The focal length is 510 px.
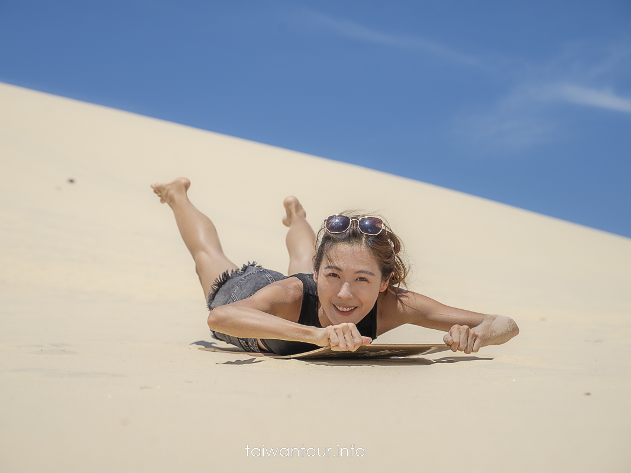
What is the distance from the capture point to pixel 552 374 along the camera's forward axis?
84.3 inches

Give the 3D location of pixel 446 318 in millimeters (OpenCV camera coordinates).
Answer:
(705, 440, 2780)

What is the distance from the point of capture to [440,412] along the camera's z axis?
1548 mm

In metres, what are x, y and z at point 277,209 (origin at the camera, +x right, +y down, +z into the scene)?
(-0.96, -0.68, 12.77)

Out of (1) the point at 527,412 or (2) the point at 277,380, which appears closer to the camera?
(1) the point at 527,412

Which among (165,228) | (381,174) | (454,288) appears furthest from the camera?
(381,174)

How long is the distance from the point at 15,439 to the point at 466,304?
544cm

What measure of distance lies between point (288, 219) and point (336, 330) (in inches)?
102

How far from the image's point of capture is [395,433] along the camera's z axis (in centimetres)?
139

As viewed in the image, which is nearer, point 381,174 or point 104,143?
point 104,143

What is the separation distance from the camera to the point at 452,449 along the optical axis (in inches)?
51.1

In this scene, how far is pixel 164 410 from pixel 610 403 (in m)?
1.40

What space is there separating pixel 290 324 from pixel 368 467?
1057 mm

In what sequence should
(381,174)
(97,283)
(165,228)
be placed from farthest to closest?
(381,174) → (165,228) → (97,283)

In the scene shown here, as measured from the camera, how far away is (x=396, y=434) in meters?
1.37

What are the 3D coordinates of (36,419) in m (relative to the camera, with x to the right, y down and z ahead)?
(-0.76, 0.50, 1.39)

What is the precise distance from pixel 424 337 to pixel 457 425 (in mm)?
2524

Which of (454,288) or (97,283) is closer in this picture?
(97,283)

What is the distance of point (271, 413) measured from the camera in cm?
151

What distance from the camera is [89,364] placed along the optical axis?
7.16ft

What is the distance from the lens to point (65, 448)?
1.24 meters

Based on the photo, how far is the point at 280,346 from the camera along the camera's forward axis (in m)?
2.58

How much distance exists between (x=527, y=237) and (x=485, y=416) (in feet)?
41.3
